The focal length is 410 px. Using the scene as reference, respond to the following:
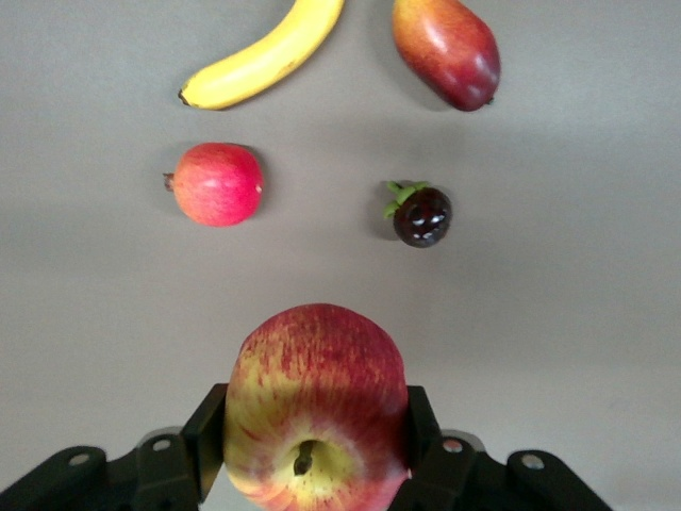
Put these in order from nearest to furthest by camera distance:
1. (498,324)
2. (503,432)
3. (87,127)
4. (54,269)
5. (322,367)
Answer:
(322,367)
(87,127)
(54,269)
(498,324)
(503,432)

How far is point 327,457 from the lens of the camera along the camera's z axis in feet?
0.438

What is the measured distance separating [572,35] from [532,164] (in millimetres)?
122

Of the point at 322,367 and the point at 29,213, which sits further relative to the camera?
the point at 29,213

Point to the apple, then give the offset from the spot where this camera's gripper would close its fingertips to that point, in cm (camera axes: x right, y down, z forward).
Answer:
[315,407], offset (0.2, -1.7, -3.8)

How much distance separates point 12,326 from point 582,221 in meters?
0.647

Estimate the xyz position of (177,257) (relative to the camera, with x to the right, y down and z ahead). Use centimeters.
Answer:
(-17.9, -0.3, 44.1)

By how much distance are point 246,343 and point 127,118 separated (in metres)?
0.337

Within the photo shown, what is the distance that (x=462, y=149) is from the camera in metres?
0.421

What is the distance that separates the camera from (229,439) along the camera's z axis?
0.132 meters

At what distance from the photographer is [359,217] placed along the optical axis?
1.443 ft

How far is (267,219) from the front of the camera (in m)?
0.434

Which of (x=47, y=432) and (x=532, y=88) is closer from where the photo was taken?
(x=532, y=88)

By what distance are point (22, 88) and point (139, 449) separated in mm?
408

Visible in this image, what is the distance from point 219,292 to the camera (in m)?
0.460

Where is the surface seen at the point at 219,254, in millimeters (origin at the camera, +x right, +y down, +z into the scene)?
(-134, -6, 444)

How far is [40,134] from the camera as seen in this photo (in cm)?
38.6

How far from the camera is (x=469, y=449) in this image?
111 mm
